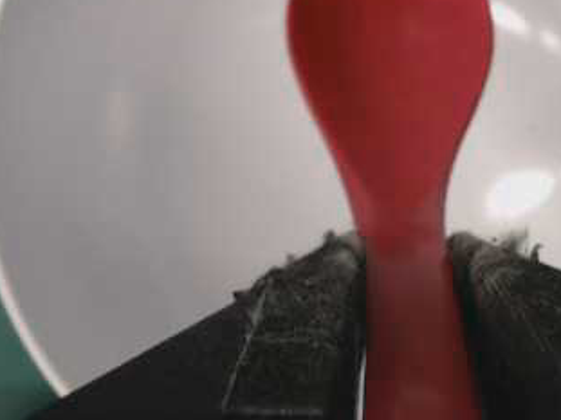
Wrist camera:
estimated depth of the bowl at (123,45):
26 cm
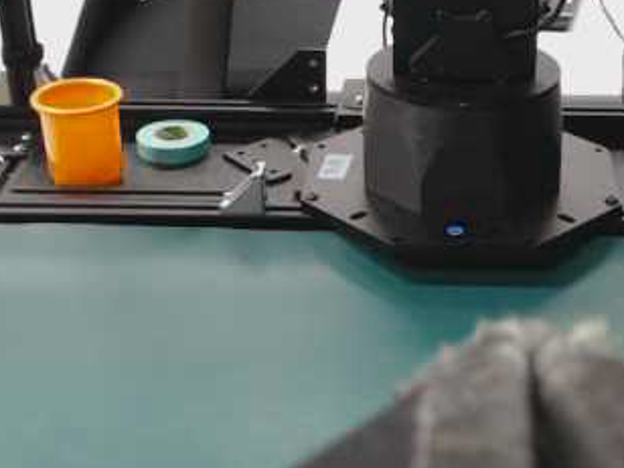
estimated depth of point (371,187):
82 cm
